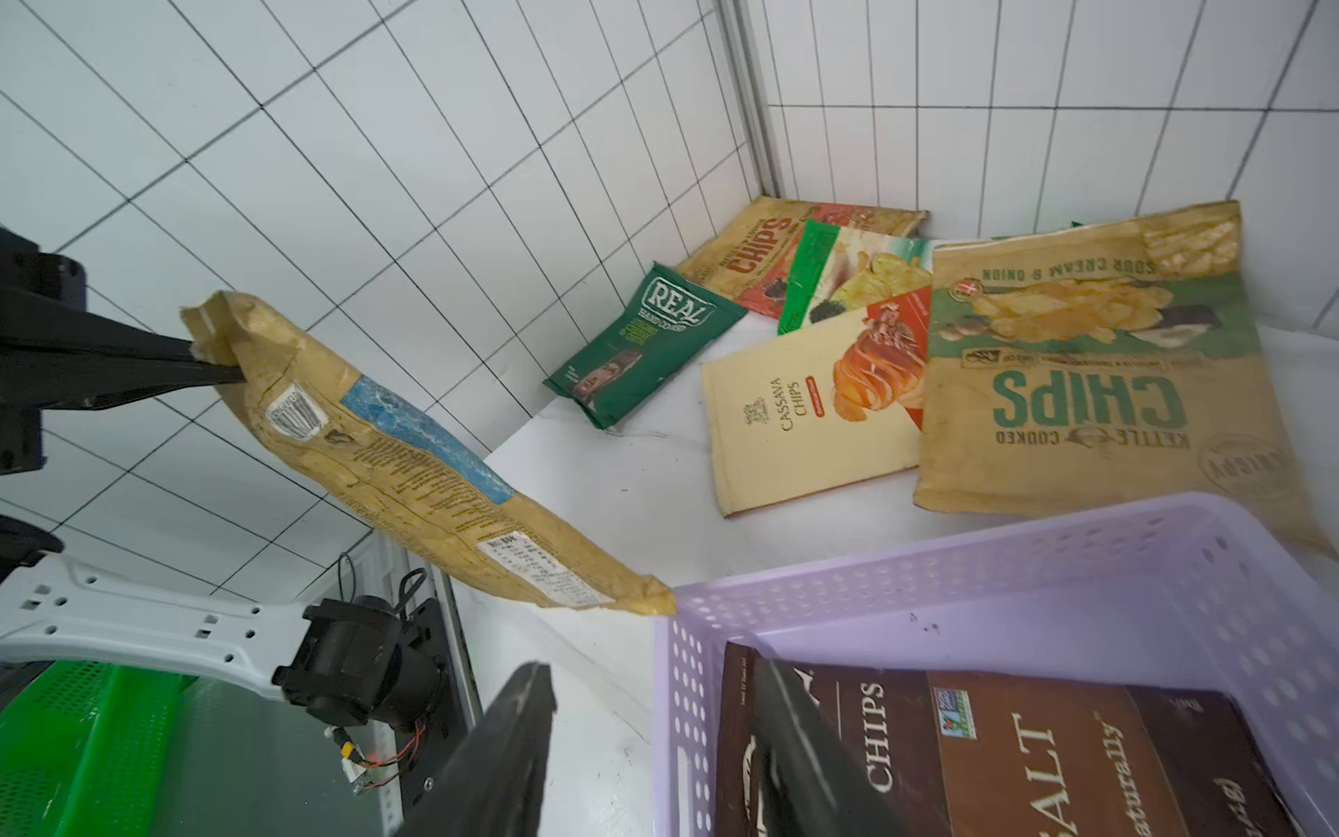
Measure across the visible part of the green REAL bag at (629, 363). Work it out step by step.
Real span ≈ 25.6 cm
Opposite edges: (584, 412), (701, 287)
Apparent span = √((701 − 584)² + (412 − 287)²) = 171 px
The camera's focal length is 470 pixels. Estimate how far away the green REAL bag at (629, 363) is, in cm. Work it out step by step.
Distance = focal length × real span / apparent span = 470 × 25.6 / 171 = 70.4 cm
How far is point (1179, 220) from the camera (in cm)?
39.2
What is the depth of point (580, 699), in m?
0.42
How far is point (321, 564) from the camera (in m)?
0.70
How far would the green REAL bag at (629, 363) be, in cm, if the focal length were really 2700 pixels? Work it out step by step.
Distance = focal length × real span / apparent span = 2700 × 25.6 / 171 = 404.2 cm
